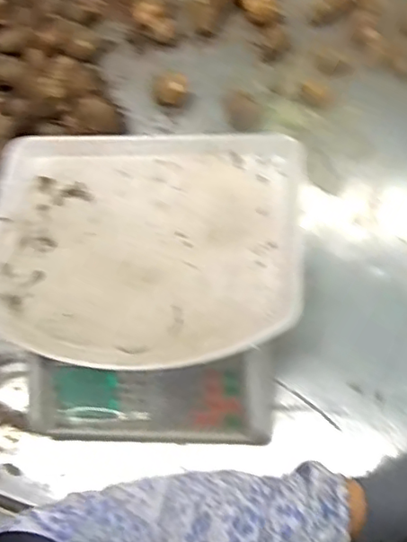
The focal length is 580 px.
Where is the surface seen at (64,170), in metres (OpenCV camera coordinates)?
(-0.142, -0.104, 0.615)

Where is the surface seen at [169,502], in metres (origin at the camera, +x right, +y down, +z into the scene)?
(-0.022, 0.155, 0.401)

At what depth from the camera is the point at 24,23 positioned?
2.697 feet

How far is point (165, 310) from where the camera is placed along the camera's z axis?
1.761ft

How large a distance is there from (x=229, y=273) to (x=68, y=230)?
167 mm

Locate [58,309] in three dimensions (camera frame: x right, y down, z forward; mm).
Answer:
(-133, 35, 559)

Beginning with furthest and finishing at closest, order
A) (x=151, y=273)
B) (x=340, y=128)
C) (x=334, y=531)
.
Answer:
1. (x=340, y=128)
2. (x=151, y=273)
3. (x=334, y=531)

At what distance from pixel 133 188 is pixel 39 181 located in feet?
0.34

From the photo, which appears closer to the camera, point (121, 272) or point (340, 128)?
point (121, 272)

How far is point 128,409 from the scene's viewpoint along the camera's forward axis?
23.28 inches

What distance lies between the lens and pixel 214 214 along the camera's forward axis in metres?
0.56

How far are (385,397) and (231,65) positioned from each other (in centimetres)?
48.1

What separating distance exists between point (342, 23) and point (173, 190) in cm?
37.1

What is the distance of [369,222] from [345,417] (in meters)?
0.23

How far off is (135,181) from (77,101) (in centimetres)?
20.9

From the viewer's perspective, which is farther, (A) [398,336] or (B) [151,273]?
(A) [398,336]

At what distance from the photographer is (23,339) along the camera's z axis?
563 mm

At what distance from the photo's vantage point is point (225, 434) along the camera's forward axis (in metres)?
0.58

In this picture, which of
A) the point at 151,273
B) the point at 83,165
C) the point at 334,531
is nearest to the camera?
the point at 334,531

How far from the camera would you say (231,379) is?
1.810 ft

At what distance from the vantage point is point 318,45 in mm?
756

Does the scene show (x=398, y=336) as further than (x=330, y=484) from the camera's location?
Yes

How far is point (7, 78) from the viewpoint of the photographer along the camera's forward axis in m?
0.82
